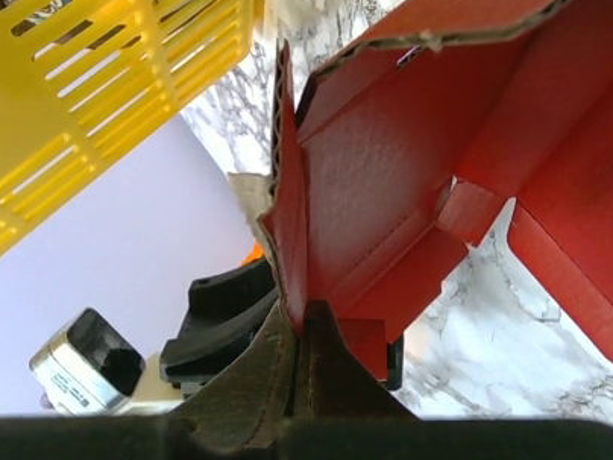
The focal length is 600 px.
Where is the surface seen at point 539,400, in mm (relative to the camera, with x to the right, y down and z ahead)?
(127, 92, 317)

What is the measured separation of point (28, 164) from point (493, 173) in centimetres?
19.6

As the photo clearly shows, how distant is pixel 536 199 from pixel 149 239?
64.8 centimetres

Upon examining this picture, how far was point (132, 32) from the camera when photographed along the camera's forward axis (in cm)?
24.1

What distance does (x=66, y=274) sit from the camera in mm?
764

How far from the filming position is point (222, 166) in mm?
754

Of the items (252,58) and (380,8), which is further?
(252,58)

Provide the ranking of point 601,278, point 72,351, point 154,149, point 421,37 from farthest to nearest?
point 154,149
point 72,351
point 601,278
point 421,37

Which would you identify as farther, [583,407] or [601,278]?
[583,407]

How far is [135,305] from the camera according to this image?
0.766 metres

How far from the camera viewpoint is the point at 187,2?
0.252 metres

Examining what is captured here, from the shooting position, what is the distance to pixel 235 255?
79.0 centimetres

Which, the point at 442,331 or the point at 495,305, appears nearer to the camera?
the point at 495,305

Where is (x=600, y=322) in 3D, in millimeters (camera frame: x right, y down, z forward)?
(107, 34, 211)

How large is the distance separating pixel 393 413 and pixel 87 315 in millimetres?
243

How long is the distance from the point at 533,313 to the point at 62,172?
9.12 inches

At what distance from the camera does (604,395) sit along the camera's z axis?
0.248 metres

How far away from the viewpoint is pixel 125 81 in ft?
0.876

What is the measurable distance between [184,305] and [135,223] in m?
0.125

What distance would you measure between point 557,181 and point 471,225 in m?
0.042

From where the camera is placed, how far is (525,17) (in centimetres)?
7.1

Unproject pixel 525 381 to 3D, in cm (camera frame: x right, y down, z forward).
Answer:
(11.9, 8.2, 31.7)

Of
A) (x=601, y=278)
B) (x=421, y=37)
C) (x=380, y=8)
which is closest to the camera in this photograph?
(x=421, y=37)
